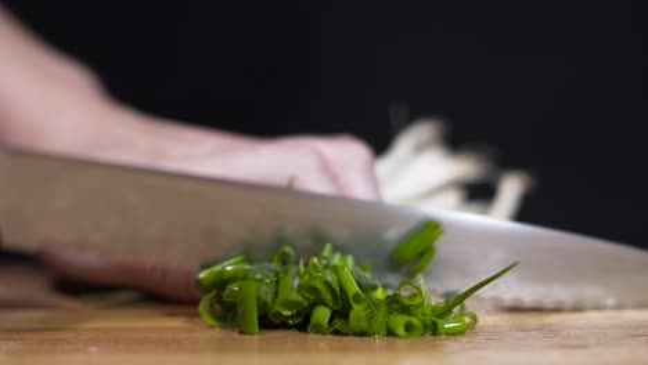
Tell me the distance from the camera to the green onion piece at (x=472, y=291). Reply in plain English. Relative to the camera, the green onion piece at (x=472, y=291) sits at a depth of 0.376 metres.
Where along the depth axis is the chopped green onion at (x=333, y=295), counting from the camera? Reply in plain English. The image puts the chopped green onion at (x=333, y=295) at a depth of 0.383 metres.
